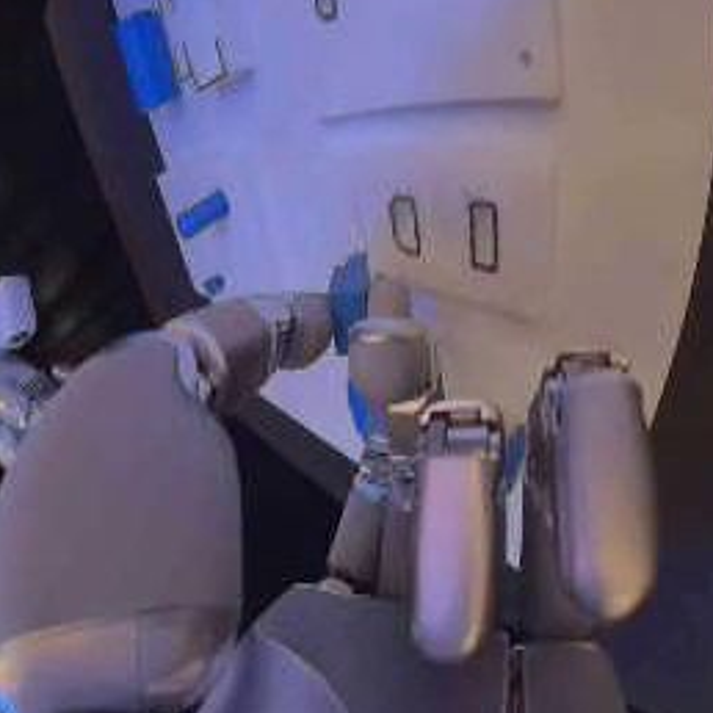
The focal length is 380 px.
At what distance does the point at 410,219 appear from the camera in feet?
0.518

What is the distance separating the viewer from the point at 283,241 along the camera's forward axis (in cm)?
23.1

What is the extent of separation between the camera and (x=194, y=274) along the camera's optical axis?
330mm

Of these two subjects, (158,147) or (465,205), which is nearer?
(465,205)

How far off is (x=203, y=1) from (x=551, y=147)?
17.6cm

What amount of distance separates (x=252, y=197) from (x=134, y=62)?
0.121m

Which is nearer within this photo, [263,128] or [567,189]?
[567,189]

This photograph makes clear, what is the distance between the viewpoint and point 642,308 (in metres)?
0.112

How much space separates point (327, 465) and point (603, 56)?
0.358m

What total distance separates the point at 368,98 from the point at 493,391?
120 mm

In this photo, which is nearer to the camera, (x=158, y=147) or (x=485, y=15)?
(x=485, y=15)

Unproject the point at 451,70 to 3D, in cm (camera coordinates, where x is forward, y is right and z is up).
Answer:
(11.5, 3.4, 7.9)

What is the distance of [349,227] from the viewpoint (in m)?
0.187

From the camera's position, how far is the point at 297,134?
0.596 feet

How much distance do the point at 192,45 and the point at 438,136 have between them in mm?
152

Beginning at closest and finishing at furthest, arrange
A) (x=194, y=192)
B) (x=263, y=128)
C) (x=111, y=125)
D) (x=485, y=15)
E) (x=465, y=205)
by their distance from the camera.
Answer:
1. (x=485, y=15)
2. (x=465, y=205)
3. (x=263, y=128)
4. (x=194, y=192)
5. (x=111, y=125)

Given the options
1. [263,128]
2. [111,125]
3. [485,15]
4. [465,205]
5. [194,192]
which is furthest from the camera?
[111,125]

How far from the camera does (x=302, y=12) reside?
0.139 meters

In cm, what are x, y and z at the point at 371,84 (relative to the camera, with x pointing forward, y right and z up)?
(13.7, 0.8, 8.7)

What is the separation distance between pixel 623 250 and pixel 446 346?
0.093m

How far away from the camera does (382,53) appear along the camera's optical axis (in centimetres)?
12.7

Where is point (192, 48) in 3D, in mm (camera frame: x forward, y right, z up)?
(178, -91, 145)

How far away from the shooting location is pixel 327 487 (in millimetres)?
428
